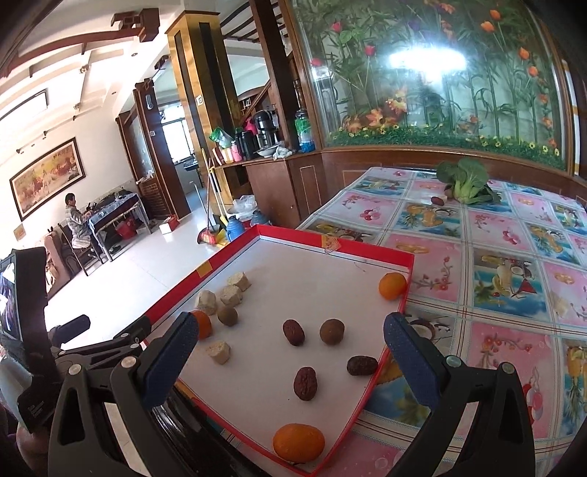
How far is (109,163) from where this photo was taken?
321.0 centimetres

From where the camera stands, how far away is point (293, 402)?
15.3 centimetres

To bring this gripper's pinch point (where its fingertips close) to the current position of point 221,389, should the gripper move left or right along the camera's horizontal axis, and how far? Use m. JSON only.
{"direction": "left", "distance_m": 0.064}

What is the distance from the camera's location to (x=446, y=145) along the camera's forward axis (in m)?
0.970

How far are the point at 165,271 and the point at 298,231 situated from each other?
2.036 metres

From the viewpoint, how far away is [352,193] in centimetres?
50.3

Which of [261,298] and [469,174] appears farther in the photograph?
[469,174]

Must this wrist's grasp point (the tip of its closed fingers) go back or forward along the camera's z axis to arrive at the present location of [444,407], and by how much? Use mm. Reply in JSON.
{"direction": "back", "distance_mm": 88}

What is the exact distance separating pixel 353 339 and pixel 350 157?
52.28 inches

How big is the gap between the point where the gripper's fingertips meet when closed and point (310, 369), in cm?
7.5

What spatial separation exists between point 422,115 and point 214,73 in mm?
1816

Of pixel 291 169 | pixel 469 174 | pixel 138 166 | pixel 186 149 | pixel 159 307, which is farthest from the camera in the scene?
pixel 186 149

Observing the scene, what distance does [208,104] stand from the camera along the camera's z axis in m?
1.628

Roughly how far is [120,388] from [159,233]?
3.501 m

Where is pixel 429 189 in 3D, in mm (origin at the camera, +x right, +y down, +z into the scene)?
(340, -143, 466)

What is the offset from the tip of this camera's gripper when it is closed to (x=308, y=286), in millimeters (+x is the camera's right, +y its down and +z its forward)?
(20, 9, 143)

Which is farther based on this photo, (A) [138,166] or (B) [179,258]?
(A) [138,166]

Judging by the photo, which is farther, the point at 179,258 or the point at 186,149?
the point at 186,149

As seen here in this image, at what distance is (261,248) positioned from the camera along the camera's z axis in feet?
1.191

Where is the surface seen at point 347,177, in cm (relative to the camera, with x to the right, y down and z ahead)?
(36.9, -46.2, 140.4)

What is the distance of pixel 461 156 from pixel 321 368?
129.2 cm

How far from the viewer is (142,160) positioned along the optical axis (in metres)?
3.410

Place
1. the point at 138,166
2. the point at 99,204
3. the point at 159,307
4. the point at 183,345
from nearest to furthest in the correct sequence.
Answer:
1. the point at 183,345
2. the point at 159,307
3. the point at 99,204
4. the point at 138,166

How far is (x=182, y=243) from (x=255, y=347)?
2.502m

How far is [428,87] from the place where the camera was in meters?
0.852

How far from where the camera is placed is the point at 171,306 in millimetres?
265

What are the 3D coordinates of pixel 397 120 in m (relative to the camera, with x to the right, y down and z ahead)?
(0.625, -0.752, 1.072)
